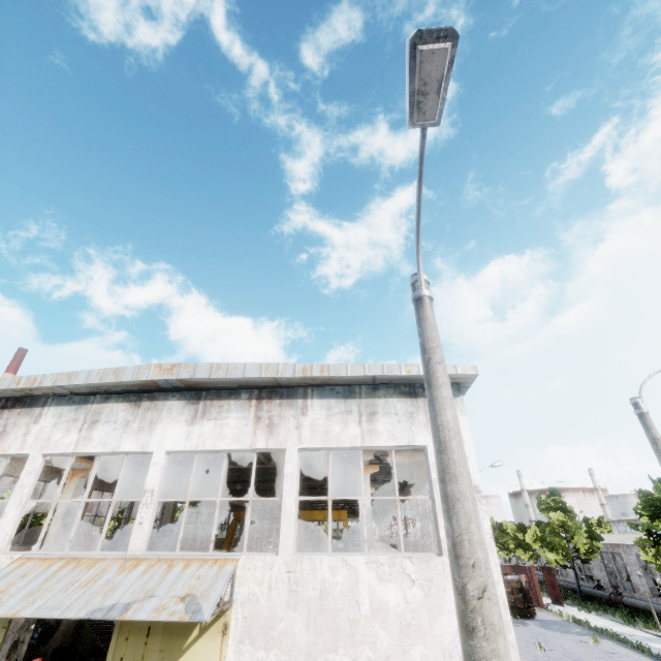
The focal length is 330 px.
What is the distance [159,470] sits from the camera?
9.80 meters

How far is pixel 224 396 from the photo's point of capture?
35.6 ft

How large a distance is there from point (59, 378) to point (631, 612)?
4498cm

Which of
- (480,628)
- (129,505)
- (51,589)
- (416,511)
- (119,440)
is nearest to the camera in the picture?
(480,628)

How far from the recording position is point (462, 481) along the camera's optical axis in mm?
3197

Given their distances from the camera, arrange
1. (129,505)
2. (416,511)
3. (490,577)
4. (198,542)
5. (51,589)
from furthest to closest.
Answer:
(198,542)
(129,505)
(416,511)
(51,589)
(490,577)

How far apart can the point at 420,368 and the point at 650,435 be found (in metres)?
5.85

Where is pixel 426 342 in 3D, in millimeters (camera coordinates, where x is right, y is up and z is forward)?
(1177, -146, 4070)

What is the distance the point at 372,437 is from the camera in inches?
382

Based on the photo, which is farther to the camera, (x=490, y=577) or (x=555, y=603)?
(x=555, y=603)

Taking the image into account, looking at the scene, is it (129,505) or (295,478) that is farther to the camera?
(129,505)

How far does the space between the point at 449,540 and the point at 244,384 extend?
348 inches

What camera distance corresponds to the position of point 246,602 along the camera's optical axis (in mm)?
7980

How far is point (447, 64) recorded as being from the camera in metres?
3.42

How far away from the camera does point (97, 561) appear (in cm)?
853

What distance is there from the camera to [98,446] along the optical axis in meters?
10.4

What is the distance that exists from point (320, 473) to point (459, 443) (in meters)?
26.1

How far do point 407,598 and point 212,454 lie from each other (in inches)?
628

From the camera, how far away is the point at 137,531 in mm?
9008

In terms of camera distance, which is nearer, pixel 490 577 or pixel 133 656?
pixel 490 577

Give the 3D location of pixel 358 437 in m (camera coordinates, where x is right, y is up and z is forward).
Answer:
(0.84, -3.15, 9.75)

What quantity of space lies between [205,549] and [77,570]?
27539 mm

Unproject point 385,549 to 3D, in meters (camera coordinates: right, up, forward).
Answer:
(5.45, -21.67, 32.62)
